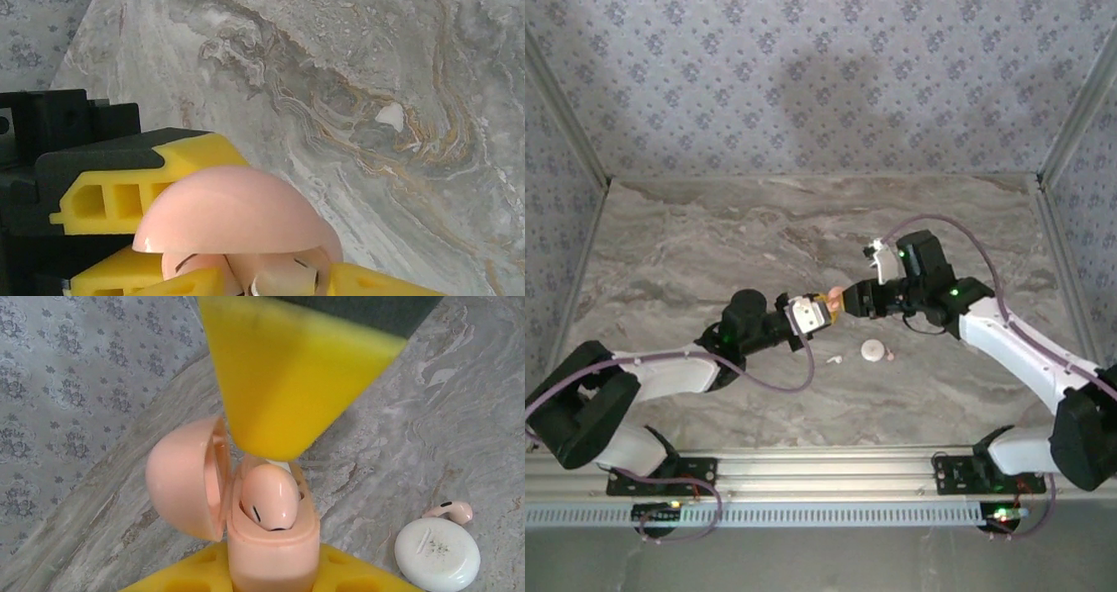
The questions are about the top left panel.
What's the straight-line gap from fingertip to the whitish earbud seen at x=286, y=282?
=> Close to 0.003 m.
